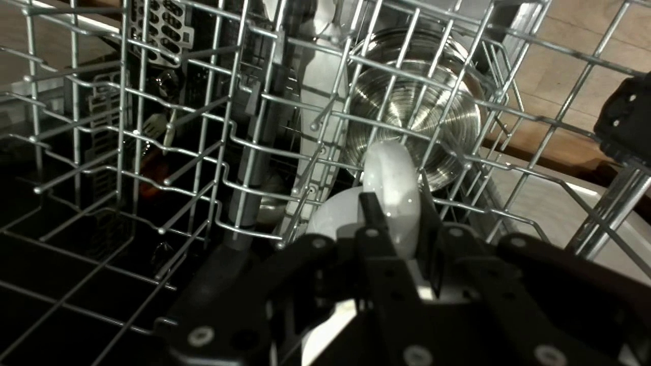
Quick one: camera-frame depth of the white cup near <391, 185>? 15.9 cm.
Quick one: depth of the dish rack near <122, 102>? 32.2 cm.
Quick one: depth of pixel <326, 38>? 29.9 cm.
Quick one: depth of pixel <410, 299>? 8.9 cm.
